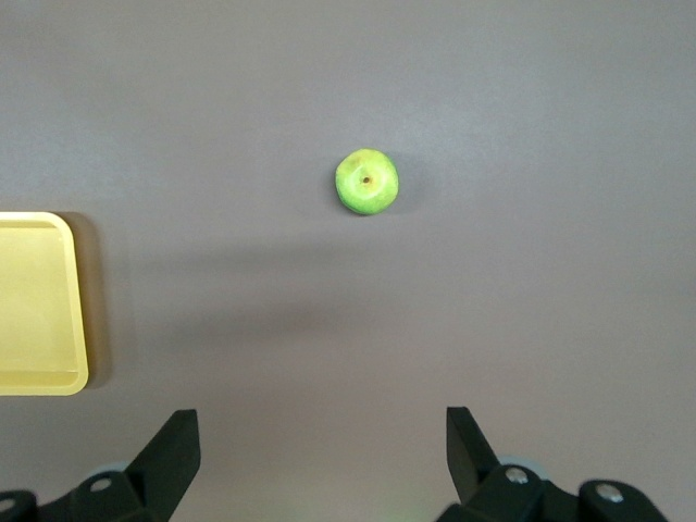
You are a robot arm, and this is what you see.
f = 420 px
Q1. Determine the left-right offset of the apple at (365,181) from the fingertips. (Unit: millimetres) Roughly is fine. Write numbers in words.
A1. Right thirty-three millimetres

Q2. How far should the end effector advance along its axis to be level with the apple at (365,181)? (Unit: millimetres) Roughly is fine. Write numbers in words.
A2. Three hundred sixty millimetres

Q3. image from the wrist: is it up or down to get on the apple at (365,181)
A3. Up

